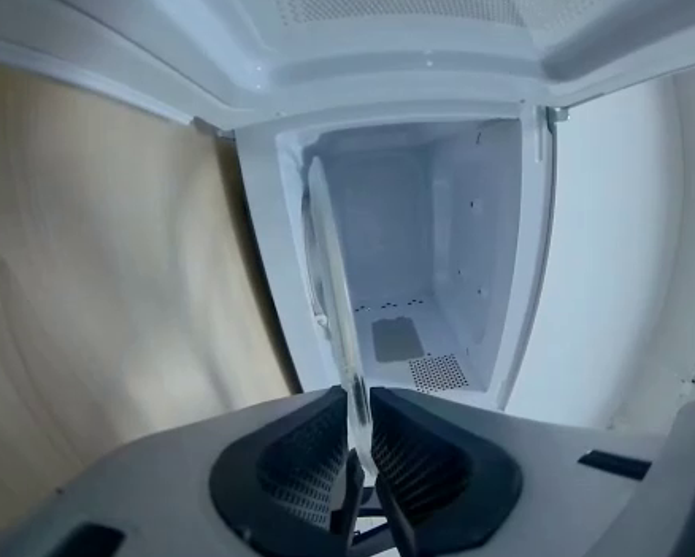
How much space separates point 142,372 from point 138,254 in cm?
5.3

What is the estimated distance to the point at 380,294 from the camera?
18.19 inches

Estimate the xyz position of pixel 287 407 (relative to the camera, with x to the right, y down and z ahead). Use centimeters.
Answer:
(-2.4, 5.1, 8.7)

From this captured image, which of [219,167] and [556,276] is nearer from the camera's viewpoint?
[219,167]

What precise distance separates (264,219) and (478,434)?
0.550 feet

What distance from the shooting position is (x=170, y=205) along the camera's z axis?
11.0cm

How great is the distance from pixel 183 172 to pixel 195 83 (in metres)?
0.064

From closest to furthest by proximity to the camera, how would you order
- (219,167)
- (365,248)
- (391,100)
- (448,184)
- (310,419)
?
1. (310,419)
2. (391,100)
3. (219,167)
4. (448,184)
5. (365,248)

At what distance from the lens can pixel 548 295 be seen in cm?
45.2

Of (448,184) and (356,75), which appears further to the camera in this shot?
(448,184)

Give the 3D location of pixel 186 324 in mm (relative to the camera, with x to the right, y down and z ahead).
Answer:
(-90, 26, 119)

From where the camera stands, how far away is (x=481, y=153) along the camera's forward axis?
0.194m

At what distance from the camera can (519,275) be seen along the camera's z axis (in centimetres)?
17.6

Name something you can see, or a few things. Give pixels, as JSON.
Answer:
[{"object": "plate", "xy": [335, 283]}]

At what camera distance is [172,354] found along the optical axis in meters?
0.105

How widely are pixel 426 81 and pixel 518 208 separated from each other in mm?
119

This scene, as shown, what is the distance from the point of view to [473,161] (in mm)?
219

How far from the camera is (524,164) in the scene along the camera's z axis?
0.458 feet
